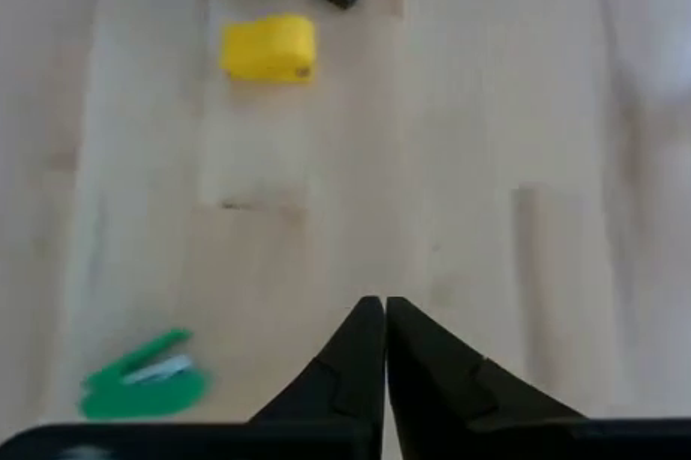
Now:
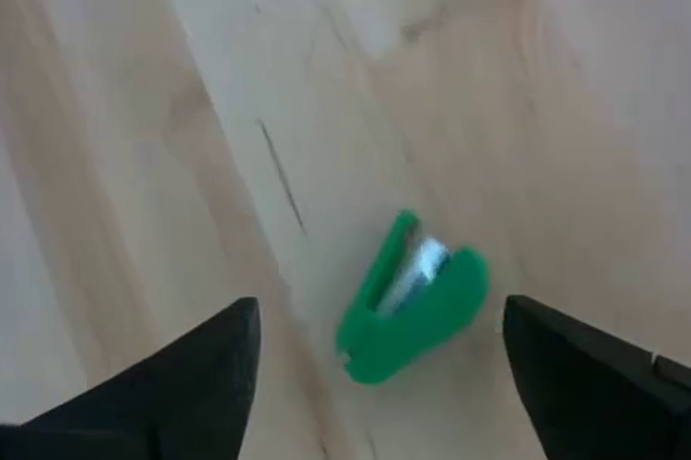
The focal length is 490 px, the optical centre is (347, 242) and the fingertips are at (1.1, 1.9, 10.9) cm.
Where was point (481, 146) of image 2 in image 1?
[233, 297]
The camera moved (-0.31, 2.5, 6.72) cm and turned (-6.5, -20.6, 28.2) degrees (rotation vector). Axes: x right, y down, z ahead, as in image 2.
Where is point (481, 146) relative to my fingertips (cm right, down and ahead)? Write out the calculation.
In image 1: (233, 297)
Lens distortion: small
Without the rotation = (233, 297) rotated by (6.5, 20.6, -28.2) degrees = (430, 246)
Shift in y = 246 - 146 = 100 px
Pixels from centre = 246 - 242 = 4 px
Depth = (focal length * move down - pixels from centre * move ahead) / shift = (490 * 2.5 - 4 * 6.72) / 100 = (1225 - 26.88) / 100 = 1198.12 / 100 = 12.0 cm
Right of the camera = (x - centre x) * depth / focal length = (481 - 347) * 12.0 / 490 = 3.3 cm
Down from the camera = (y - centre y) * depth / focal length = (146 - 242) * 12.0 / 490 = -2.4 cm
Offset = (right, down, depth) - fingertips = (3.3, -2.4, 12.0) - (1.1, 1.9, 10.9) = (2.2, -4.3, 1.1) cm
Between the fingers? no
